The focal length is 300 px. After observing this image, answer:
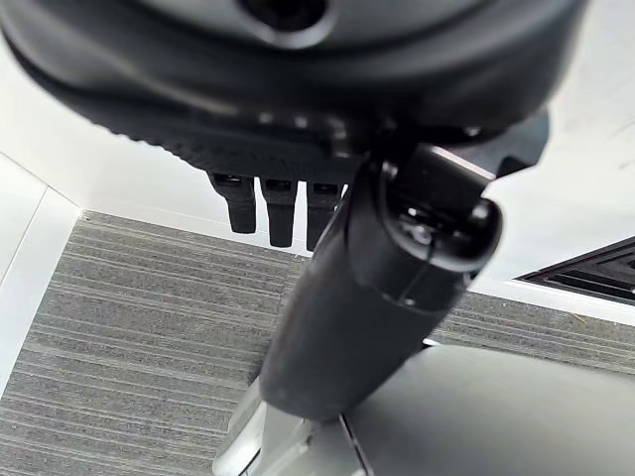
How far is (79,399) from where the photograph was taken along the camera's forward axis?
21.24 inches

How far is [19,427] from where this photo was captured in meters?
0.513

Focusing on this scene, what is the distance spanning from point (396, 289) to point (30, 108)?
42.7cm

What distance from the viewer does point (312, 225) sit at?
133 mm

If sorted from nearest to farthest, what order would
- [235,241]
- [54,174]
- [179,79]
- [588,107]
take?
1. [179,79]
2. [588,107]
3. [54,174]
4. [235,241]

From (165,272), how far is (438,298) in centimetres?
66.4

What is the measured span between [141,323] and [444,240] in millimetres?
673

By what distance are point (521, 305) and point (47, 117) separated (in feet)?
2.909

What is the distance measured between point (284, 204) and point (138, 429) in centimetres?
62.8

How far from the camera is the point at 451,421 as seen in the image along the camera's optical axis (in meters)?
0.086

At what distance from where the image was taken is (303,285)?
0.257 feet

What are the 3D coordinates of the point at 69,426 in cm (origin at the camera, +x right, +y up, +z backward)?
(-46.5, -31.8, -52.6)

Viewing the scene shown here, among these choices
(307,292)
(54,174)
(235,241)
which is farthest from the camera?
(235,241)

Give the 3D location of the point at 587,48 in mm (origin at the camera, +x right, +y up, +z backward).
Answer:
(136, 106, -154)

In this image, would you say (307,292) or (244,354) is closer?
(307,292)

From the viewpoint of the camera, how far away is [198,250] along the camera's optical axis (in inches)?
25.07

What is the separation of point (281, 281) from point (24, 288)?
1.509 ft

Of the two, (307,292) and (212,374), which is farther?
(212,374)

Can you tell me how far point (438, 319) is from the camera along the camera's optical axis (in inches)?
2.60

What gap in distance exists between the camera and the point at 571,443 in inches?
3.15

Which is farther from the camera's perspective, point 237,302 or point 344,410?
point 237,302

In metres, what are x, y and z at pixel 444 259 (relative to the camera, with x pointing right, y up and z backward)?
(0.022, -0.002, -0.057)

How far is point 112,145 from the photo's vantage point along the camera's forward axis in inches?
13.87
